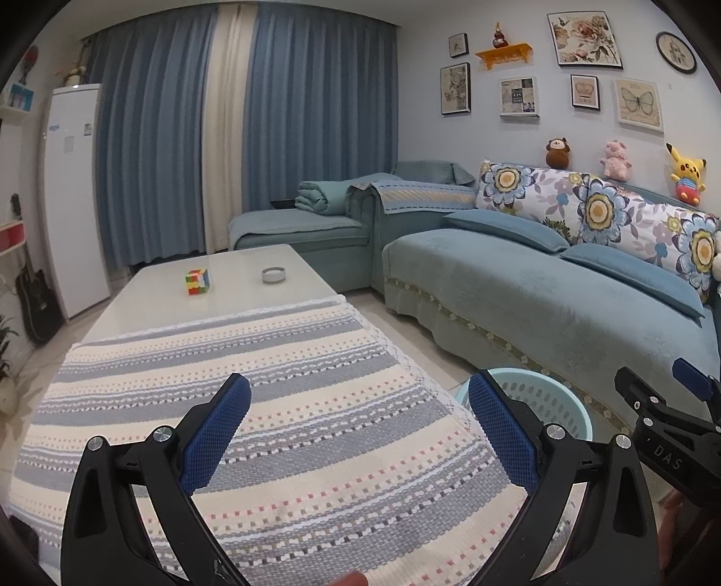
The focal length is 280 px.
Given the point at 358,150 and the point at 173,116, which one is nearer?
the point at 173,116

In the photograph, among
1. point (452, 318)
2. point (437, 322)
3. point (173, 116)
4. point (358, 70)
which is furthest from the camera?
point (358, 70)

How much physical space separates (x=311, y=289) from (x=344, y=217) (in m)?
0.99

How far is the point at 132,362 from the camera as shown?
376 mm

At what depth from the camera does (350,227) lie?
141.9 cm

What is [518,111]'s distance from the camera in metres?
1.25

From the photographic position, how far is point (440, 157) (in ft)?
6.59

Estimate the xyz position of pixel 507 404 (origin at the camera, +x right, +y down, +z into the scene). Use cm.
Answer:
(5.0, 3.6, 8.0)

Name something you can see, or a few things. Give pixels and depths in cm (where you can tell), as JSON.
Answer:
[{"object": "low white table", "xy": [235, 288], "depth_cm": 70.6}, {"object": "puzzle cube", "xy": [197, 281], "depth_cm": 66.5}, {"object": "small round ashtray", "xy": [273, 275], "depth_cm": 74.8}, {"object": "striped tablecloth", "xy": [256, 382], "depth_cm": 37.0}, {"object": "white fridge", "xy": [72, 193]}]

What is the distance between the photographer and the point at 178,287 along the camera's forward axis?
28.11 inches

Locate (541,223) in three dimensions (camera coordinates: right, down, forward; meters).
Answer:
(0.861, -0.357, 1.084)

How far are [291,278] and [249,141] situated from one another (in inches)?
71.43

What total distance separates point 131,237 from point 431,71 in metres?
2.91

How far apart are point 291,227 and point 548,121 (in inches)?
64.60

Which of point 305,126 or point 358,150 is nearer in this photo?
point 305,126

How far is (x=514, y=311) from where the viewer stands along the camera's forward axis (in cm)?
74.9

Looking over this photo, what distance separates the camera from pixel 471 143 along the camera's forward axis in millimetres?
1706

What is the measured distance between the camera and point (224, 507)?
0.19 m
